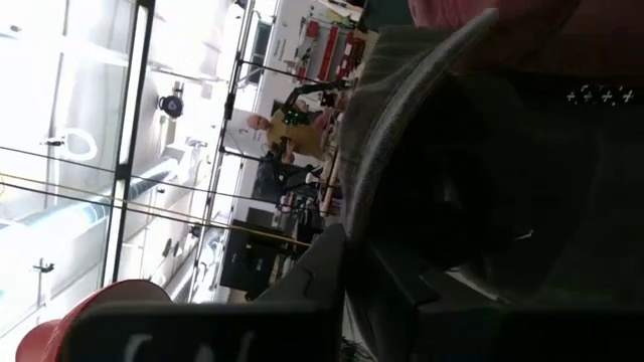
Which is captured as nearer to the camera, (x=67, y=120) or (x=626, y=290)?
(x=626, y=290)

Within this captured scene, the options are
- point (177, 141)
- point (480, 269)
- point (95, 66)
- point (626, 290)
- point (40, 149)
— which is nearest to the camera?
point (626, 290)

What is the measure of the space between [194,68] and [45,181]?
1940 millimetres

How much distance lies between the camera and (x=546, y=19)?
187 mm

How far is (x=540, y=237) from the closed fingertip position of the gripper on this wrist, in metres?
0.139

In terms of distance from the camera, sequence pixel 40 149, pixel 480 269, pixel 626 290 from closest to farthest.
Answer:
pixel 626 290
pixel 480 269
pixel 40 149

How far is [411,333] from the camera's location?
0.205 ft

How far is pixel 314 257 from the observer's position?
79mm

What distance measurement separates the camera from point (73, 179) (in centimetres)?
286.0

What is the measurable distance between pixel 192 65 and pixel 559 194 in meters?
4.253

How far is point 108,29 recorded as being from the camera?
294.8 cm

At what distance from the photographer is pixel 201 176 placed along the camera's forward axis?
3.863 meters

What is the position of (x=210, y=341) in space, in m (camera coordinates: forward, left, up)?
(0.035, 0.012, -0.017)

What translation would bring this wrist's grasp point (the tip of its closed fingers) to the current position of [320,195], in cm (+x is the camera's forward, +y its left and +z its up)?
(282.4, 4.8, -8.2)

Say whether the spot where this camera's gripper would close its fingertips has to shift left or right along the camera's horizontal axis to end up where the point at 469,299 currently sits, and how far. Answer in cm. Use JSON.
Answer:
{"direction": "right", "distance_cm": 1.7}

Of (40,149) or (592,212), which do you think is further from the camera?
(40,149)

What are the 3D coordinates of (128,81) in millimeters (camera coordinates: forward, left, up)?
(2290, 1393, 726)

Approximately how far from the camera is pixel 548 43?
200mm

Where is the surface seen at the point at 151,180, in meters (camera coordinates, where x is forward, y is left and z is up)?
(3.409, 1.822, 0.040)

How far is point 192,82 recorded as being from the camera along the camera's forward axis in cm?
372.3

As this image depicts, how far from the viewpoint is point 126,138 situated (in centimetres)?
238.1

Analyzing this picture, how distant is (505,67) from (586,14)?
5.8cm

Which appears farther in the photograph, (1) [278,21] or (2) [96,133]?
(1) [278,21]

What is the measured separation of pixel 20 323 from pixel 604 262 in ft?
12.219

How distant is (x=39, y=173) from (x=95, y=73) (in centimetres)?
97.4

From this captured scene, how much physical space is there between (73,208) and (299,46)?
2.982m

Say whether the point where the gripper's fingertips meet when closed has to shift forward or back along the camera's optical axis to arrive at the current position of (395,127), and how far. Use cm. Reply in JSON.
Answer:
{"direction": "back", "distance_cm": 1.8}
